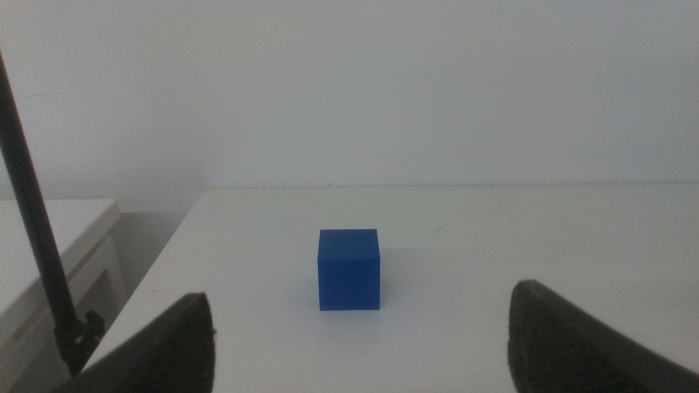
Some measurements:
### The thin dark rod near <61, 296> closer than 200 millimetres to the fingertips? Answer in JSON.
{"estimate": false}

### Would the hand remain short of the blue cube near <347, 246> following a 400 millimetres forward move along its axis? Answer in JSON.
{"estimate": false}

